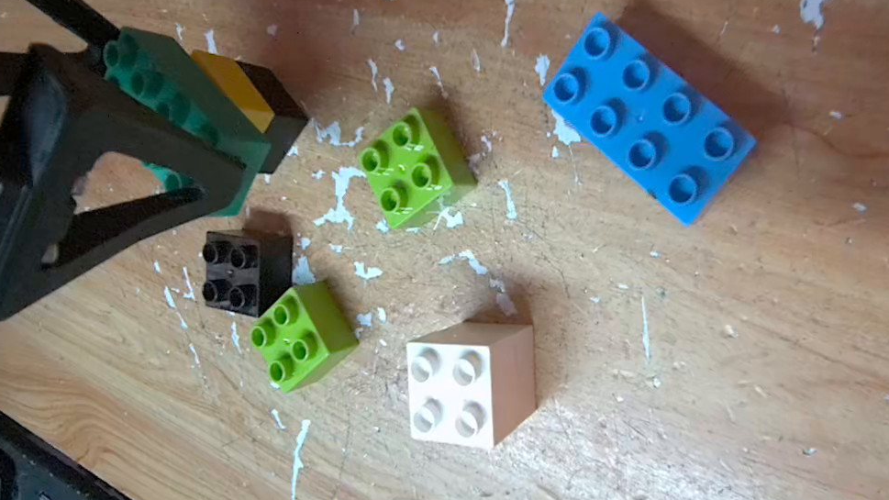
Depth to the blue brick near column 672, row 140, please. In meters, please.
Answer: 0.190 meters
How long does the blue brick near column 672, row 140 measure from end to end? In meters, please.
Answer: 0.063 meters
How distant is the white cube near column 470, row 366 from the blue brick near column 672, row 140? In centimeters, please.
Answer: 9.2 centimeters
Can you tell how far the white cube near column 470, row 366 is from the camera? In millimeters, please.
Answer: 201 millimeters
